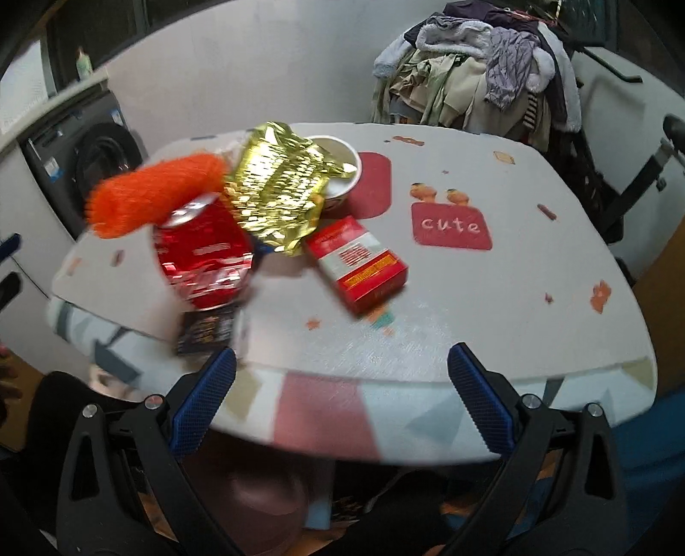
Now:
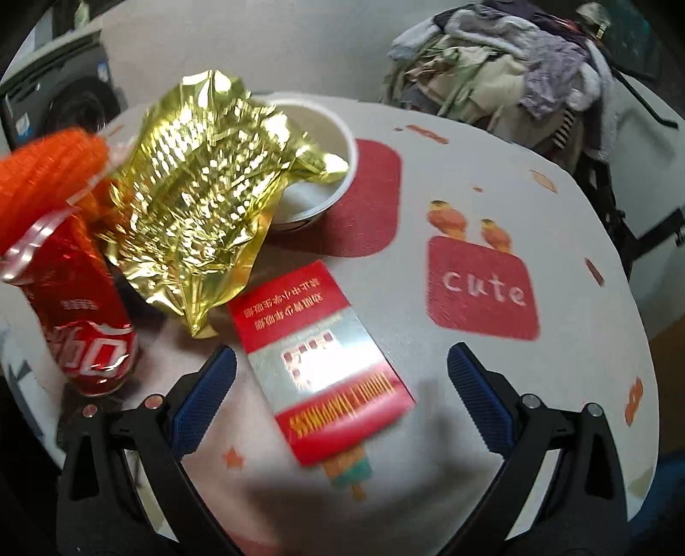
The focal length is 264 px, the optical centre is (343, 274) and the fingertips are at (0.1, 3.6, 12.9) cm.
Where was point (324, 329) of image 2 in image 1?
[358, 242]
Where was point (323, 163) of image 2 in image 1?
[342, 168]
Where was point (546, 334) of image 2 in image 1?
[497, 247]
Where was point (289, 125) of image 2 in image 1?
[320, 149]
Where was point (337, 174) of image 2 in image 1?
[351, 173]
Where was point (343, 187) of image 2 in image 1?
[355, 180]
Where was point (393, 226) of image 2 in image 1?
[388, 200]
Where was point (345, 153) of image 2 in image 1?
[354, 162]
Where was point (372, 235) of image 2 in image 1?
[375, 206]
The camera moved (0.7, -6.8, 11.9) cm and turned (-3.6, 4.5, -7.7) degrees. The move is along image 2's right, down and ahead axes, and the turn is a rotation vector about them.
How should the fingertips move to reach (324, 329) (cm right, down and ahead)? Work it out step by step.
Match in image 1: (358, 242)
Lens distortion: small
Without the rotation = (358, 242) rotated by (3.6, -4.5, 7.7) degrees = (343, 226)
Parallax in y = 226 - 329 = -103 px
Pixels from centre = 226 - 274 = -48 px
Depth = (focal length × move down - pixels from centre × move ahead) / parallax = (264 × (-6.8) - (-48) × 11.9) / (-103) = (-1795.2 - (-571.2)) / (-103) = -1224 / (-103) = 11.9 cm
Right of the camera = (x - centre x) × depth / focal length = (324 - 343) × 11.9 / 264 = -0.9 cm
Down from the camera = (y - centre y) × depth / focal length = (329 - 274) × 11.9 / 264 = 2.5 cm
Offset = (right, down, depth) - fingertips = (-0.9, 2.5, 11.9) - (0.1, 3.6, 12.9) = (-1.0, -1.1, -1.0) cm
Between the fingers? maybe
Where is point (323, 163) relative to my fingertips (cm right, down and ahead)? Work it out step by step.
Match in image 1: (342, 168)
Lens distortion: too large to triangulate
Estimated depth ≈ 13.9 cm
Right of the camera ≈ -1.1 cm
Down from the camera ≈ -6.2 cm
Offset = (right, down, depth) - fingertips = (-1.1, -6.2, 13.9) - (0.1, 3.6, 12.9) = (-1.2, -9.8, 1.0) cm
Between the fingers? no
